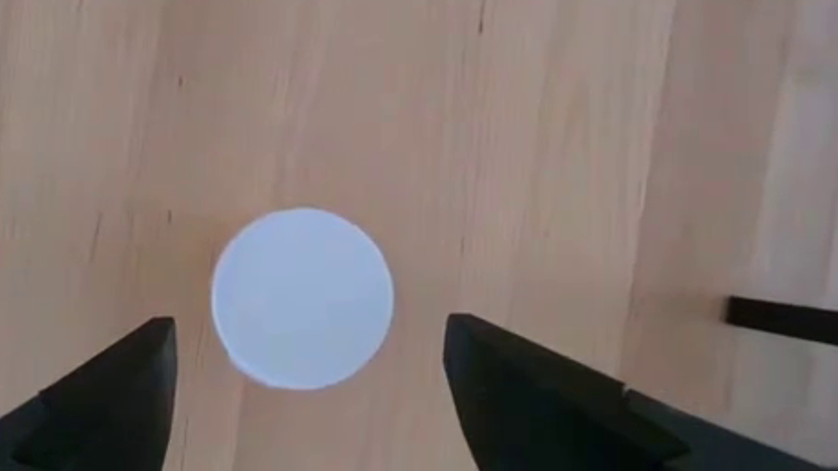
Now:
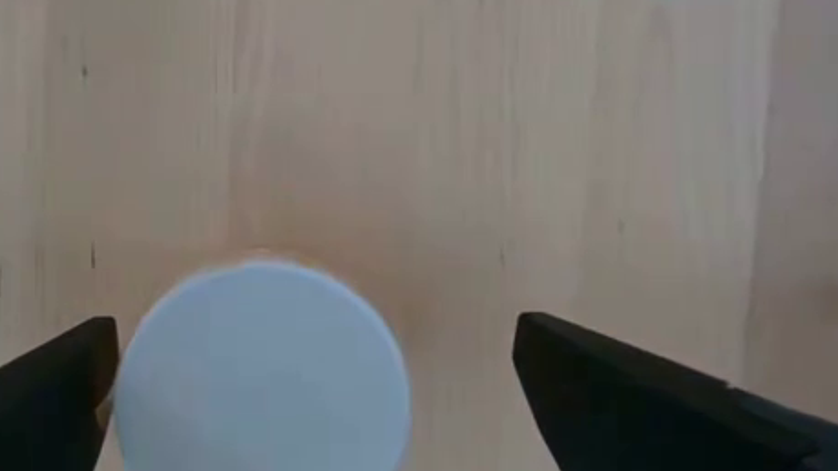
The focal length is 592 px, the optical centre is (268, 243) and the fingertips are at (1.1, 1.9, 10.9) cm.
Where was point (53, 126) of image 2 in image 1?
[153, 117]
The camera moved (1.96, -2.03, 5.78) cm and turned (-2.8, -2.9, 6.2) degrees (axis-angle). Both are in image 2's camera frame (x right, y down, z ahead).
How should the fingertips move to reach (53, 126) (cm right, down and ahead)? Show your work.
In image 1: (153, 117)
Lens distortion: small
Corrected for the turn = (153, 117) rotated by (2.8, 2.9, -6.2) degrees = (168, 99)
Shift in x = 168 - 53 = 115 px
Pixels from centre = 168 - 268 = -100 px
Depth = (focal length · move right - pixels from centre · move ahead) / shift = (592 · 1.96 - (-100) · 5.78) / 115 = (1160.32 - (-578)) / 115 = 1738.32 / 115 = 15.1 cm
Right of the camera = (x - centre x) · depth / focal length = (53 - 268) · 15.1 / 592 = -5.5 cm
Down from the camera = (y - centre y) · depth / focal length = (126 - 243) · 15.1 / 592 = -3.0 cm
Offset = (right, down, depth) - fingertips = (-5.5, -3.0, 15.1) - (1.1, 1.9, 10.9) = (-6.6, -4.9, 4.2) cm
Between the fingers? no
